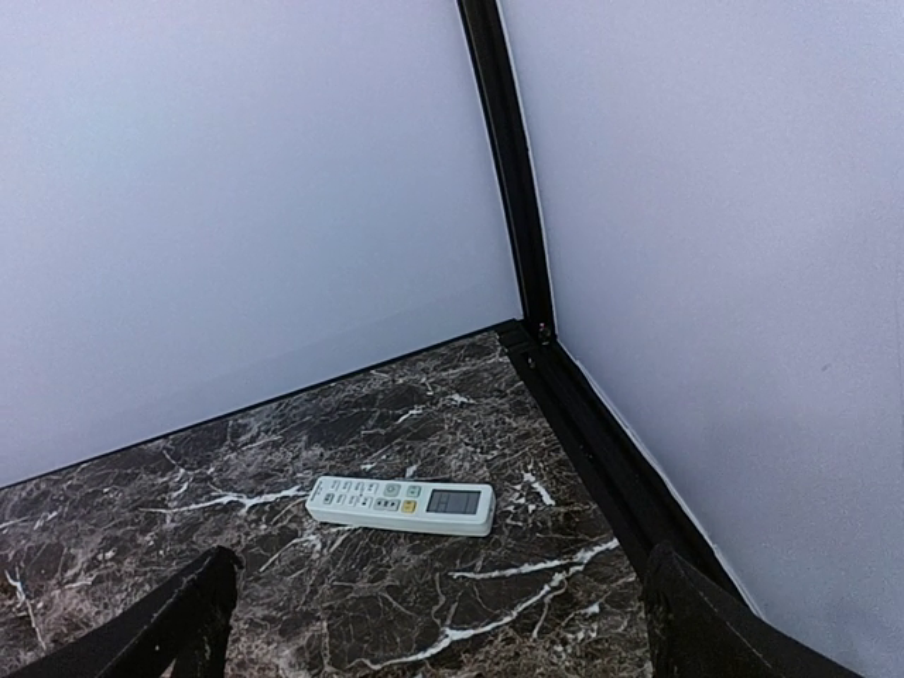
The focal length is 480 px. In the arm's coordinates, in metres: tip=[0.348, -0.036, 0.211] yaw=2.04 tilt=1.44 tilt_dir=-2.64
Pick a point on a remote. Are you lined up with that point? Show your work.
Remote: at (410, 504)
Spot straight below the gripper: below the image
Gap right in the image ~ -0.069 m
Gap up in the image ~ 0.172 m
Image right, in the arm's axes = (cos(yaw), sin(yaw)) = (cos(2.04), sin(2.04)) = (-0.452, 0.892)
Image up, in the arm's axes = (-sin(yaw), cos(yaw)) = (-0.892, -0.452)
Move = gap right * image right + gap up * image up = -0.069 * (-0.452, 0.892) + 0.172 * (-0.892, -0.452) = (-0.122, -0.139) m
Target = tip + move = (0.348, -0.036) + (-0.122, -0.139) = (0.226, -0.175) m
Distance to move = sqrt((-0.122)**2 + (-0.139)**2) = 0.185 m
Lined up (within 0.02 m)? 0.185 >= 0.02, so no
